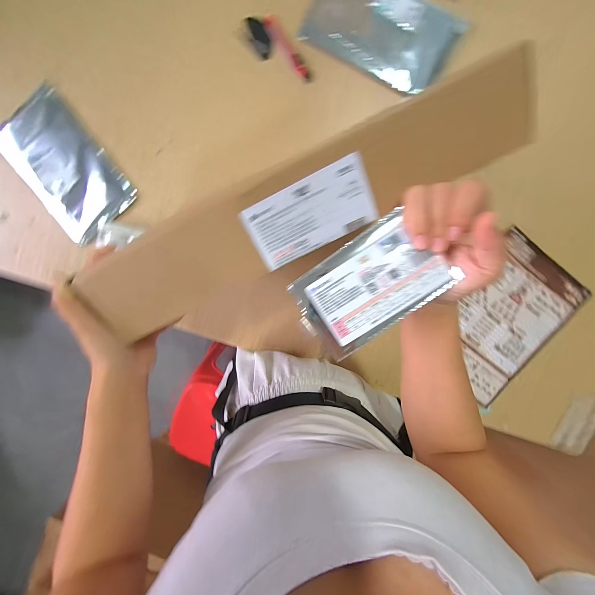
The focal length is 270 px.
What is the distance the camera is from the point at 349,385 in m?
0.408

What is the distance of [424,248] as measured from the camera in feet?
0.685

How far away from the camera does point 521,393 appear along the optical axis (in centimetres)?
55.0

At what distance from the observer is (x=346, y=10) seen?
0.465 m

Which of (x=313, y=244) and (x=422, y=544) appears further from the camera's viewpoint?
(x=313, y=244)

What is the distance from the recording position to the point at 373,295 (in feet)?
0.703

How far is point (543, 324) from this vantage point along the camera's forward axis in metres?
0.532

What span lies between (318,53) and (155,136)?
33.3 cm

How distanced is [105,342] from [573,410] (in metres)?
0.816

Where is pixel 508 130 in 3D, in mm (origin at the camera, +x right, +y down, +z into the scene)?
(165, -131, 213)

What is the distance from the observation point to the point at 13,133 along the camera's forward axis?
50.9 centimetres

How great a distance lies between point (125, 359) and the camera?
0.248 m

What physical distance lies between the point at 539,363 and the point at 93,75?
3.340 feet

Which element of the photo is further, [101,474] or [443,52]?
[443,52]

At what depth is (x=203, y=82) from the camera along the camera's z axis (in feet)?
1.655

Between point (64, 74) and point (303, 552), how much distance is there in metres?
0.785

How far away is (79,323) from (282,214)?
7.59 inches

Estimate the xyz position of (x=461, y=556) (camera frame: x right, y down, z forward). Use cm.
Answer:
(9.5, 15.1, 15.8)

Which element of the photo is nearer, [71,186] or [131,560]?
[131,560]

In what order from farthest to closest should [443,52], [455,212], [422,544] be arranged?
[443,52] → [455,212] → [422,544]

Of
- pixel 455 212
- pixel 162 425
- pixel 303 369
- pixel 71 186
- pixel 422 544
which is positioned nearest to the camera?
pixel 422 544

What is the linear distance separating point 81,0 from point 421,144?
0.701m

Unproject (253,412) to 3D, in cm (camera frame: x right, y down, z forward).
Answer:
(-6.2, 16.2, 38.4)
